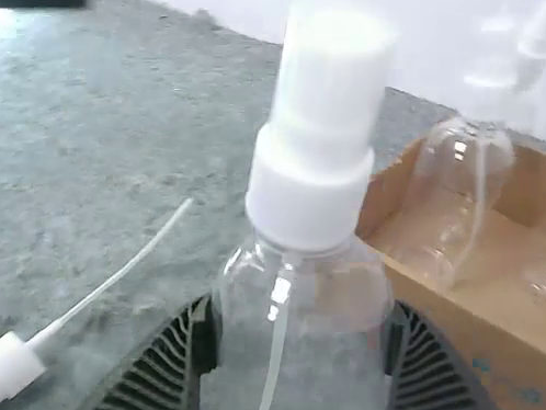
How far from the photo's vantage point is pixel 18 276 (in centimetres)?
26.9

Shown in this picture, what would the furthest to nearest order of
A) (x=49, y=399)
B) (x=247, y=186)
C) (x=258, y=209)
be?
(x=247, y=186), (x=49, y=399), (x=258, y=209)

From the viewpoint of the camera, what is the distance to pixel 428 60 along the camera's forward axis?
0.46 metres

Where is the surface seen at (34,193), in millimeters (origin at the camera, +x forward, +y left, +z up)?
(322, 149, 7)

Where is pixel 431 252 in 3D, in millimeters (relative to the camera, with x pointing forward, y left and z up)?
(295, -96, -29)

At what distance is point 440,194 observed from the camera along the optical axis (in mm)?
247

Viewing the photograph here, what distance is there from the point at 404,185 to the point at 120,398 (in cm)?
26.6

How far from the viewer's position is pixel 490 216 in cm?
33.3

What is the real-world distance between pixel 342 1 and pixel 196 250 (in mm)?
310

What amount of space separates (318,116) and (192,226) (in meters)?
0.24

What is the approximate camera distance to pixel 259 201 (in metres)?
0.09

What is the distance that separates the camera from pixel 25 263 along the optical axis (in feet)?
0.91

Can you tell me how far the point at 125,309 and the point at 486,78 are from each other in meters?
0.20

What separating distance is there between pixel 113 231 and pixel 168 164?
7.4cm

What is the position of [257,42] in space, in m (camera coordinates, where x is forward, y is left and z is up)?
(0.546, 0.017, 0.178)

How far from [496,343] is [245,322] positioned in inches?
5.50

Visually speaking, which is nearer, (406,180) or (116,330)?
(116,330)

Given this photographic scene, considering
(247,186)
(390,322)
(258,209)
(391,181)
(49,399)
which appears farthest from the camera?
(247,186)

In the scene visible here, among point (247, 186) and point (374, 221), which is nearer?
point (374, 221)

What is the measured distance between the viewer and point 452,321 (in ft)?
0.68

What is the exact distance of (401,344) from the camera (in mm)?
108

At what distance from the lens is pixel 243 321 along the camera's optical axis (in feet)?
0.34

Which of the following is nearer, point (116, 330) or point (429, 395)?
point (429, 395)
